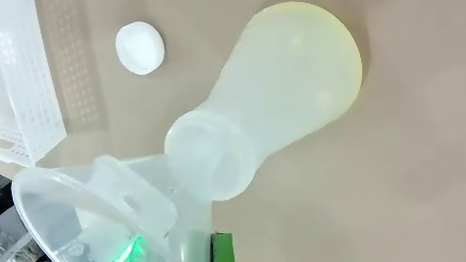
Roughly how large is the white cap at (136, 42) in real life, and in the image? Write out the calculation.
Physical span ≈ 5.3 cm
Opposite edges: (128, 25), (151, 71)
Span in pixels = √((151 − 128)² + (71 − 25)²) = 51 px
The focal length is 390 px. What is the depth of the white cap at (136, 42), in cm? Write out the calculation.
Depth = focal length × physical span ÷ span in pixels = 390 × 5.3 ÷ 51 = 40.5 cm
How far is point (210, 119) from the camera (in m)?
0.176
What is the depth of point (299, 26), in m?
0.250
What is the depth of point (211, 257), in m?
0.138
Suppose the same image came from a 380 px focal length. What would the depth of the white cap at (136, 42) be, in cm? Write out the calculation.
Depth = focal length × physical span ÷ span in pixels = 380 × 5.3 ÷ 51 = 39.5 cm
